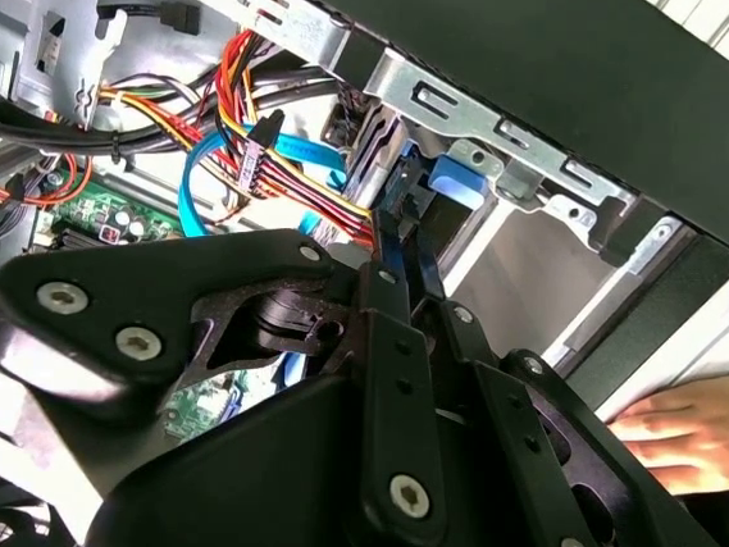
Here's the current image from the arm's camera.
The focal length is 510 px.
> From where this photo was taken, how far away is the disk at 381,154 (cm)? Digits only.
17.8
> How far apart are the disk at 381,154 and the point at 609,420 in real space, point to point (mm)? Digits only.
338
